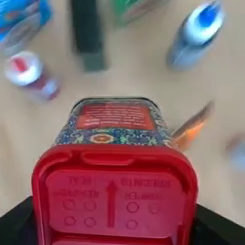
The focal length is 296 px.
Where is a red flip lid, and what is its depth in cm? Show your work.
Pixel: (113, 237)
Endpoints: (38, 229), (189, 236)
Span in the image = sqrt((189 - 38)^2 + (236 - 229)^2) = 151 px
True span ≈ 4.4 cm
Depth = focal length * true span / span in the image = 296 * 4.4 / 151 = 8.6 cm
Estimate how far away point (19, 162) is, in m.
0.384
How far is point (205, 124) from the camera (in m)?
0.353
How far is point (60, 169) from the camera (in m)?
0.082
